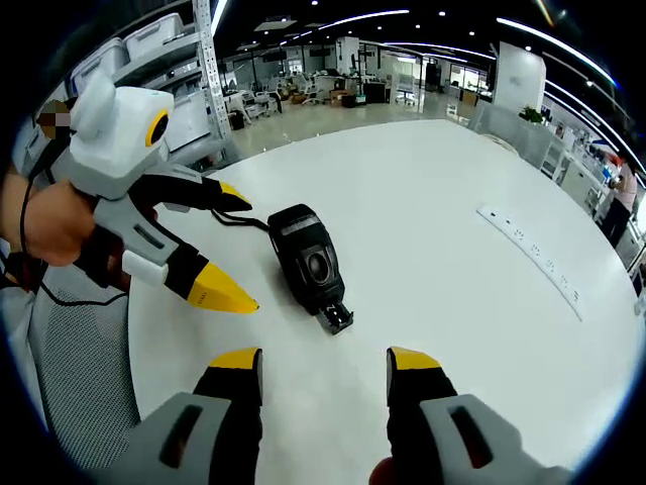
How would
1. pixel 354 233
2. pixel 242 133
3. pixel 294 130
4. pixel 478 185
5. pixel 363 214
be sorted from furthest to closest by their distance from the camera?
1. pixel 242 133
2. pixel 294 130
3. pixel 478 185
4. pixel 363 214
5. pixel 354 233

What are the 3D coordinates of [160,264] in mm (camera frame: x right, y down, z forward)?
(-99, 9, 99)

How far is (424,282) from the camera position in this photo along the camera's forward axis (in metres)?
0.223

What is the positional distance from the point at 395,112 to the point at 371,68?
1794 mm

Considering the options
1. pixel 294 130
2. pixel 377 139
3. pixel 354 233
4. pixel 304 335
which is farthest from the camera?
pixel 294 130

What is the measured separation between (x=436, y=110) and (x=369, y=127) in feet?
16.296

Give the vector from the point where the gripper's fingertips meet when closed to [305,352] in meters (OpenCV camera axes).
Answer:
(-0.024, 0.034, 0.058)

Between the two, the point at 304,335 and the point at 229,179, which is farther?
the point at 229,179

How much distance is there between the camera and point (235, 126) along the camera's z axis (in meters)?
3.454

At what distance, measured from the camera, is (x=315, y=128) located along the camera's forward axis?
287.3 cm

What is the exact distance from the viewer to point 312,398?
153 millimetres

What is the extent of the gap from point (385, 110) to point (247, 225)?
448.2 centimetres

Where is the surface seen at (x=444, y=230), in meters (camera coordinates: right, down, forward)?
(0.168, -0.027, 0.273)

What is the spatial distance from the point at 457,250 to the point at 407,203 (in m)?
0.111

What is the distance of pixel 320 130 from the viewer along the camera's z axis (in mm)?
2787

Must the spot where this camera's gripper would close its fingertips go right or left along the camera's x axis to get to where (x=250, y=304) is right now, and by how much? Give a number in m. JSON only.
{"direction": "left", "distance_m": 0.056}

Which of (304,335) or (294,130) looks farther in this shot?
(294,130)

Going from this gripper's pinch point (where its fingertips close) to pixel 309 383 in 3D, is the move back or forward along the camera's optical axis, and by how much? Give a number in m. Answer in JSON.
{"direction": "forward", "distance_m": 0.037}

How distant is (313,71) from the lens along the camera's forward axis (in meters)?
4.121

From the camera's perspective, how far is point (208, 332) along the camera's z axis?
0.197 meters

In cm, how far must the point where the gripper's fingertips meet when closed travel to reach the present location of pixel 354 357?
6.7

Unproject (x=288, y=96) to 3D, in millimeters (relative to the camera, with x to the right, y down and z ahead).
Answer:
(-969, -3798, 4266)

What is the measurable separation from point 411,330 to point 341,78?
5410mm

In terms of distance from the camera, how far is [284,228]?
174mm

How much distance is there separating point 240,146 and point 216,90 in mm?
2468

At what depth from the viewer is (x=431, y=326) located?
18.8 centimetres

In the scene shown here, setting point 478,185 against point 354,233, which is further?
point 478,185
